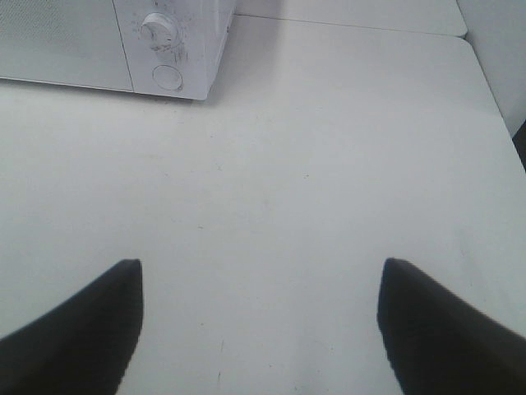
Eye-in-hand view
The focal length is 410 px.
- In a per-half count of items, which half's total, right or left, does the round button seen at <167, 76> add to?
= left
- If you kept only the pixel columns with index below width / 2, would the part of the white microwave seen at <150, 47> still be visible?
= yes
